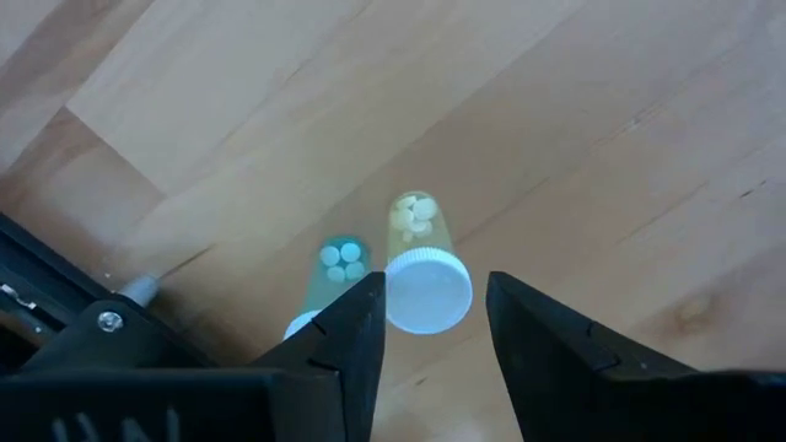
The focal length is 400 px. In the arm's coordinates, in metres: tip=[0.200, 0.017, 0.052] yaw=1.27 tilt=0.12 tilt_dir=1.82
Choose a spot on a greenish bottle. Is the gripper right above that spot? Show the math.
Greenish bottle: at (423, 265)
Where the gripper would land: (433, 293)
Error right in the picture ≈ -0.003 m
Error up in the picture ≈ 0.009 m
Picture right, in the arm's axes = (cos(yaw), sin(yaw)) = (cos(1.27), sin(1.27)) = (0.296, 0.955)
Picture up, in the arm's axes = (-sin(yaw), cos(yaw)) = (-0.955, 0.296)
Move = error right × picture right + error up × picture up = -0.003 × (0.296, 0.955) + 0.009 × (-0.955, 0.296) = (-0.009, 0.000) m
New position = tip + move = (0.200, 0.017) + (-0.009, 0.000) = (0.191, 0.017) m
Length of the move = √((-0.009)² + 0.000²) = 0.009 m
Lined up (within 0.02 m)? 0.009 < 0.02, so yes
